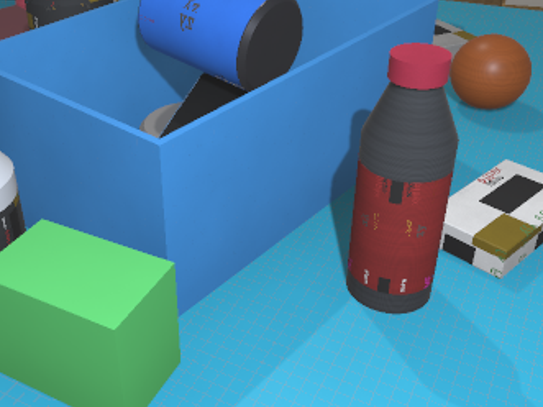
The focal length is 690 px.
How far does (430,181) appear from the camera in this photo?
374mm

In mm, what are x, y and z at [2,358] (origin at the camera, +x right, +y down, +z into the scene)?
(-145, 84, 360)

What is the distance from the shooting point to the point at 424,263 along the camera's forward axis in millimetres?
407

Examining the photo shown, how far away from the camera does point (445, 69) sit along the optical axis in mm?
353

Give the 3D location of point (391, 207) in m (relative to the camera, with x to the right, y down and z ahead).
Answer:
(0.063, 0.002, 0.384)

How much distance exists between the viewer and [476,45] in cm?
62.2

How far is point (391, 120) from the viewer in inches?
14.38

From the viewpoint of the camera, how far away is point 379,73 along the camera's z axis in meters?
0.508

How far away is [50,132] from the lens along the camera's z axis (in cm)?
40.4

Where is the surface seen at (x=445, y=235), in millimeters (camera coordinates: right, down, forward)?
(111, 20, 469)

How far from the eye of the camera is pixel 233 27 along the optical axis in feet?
1.539

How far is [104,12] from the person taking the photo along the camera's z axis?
0.526m
